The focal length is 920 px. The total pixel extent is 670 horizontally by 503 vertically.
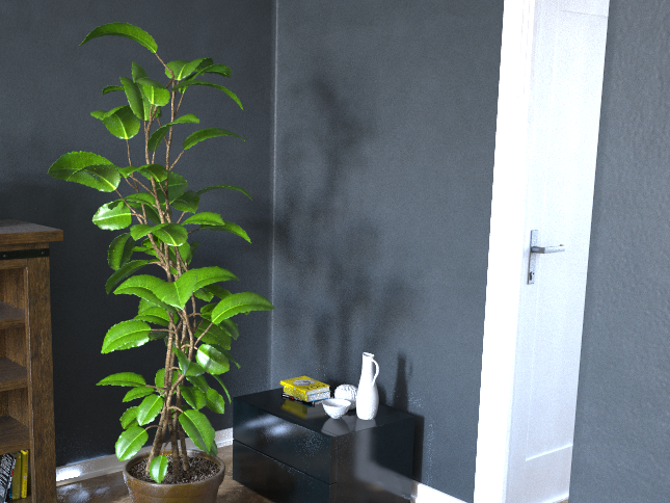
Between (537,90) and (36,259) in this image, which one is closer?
(36,259)

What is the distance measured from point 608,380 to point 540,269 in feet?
6.02

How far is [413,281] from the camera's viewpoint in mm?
3839

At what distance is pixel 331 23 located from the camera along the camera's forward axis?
4.11 metres

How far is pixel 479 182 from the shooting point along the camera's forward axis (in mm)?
3554

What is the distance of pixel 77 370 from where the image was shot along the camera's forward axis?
3905mm

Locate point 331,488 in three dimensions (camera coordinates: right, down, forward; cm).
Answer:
(-1, 92, 352)

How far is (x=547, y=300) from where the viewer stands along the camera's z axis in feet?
12.3

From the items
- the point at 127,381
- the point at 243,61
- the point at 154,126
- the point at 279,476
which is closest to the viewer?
the point at 127,381

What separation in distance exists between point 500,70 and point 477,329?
38.4 inches

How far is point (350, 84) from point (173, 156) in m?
0.84

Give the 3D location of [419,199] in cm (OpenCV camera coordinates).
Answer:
(34, -21, 379)

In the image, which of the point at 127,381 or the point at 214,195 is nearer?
the point at 127,381

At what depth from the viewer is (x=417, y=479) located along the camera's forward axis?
3901mm

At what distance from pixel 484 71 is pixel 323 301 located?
133 centimetres

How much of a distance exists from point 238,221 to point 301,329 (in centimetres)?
60

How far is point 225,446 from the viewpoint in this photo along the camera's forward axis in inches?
175

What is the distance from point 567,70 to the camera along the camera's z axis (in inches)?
143

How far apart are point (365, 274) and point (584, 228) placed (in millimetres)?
925

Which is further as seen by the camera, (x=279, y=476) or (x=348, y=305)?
(x=348, y=305)

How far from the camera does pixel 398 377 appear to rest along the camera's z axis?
12.9 ft

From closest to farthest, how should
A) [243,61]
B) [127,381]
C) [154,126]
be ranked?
[127,381]
[154,126]
[243,61]

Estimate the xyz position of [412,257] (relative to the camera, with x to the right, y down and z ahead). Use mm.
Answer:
(319, 25, 3837)
